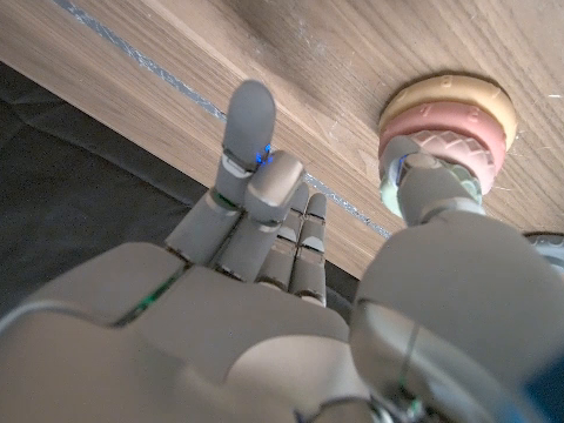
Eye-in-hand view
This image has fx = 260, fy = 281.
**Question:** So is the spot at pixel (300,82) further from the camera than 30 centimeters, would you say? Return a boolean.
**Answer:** False

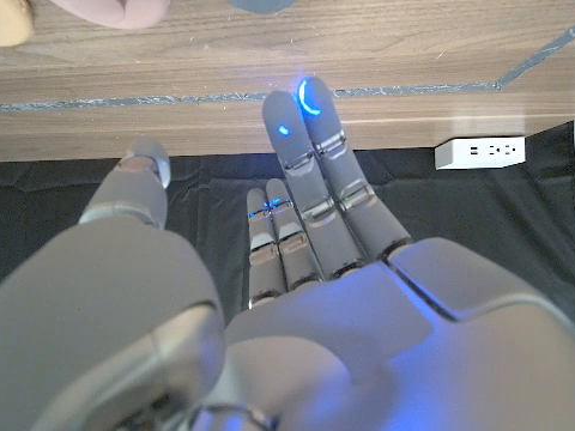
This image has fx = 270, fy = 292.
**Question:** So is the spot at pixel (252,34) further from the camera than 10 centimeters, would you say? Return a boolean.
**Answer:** True

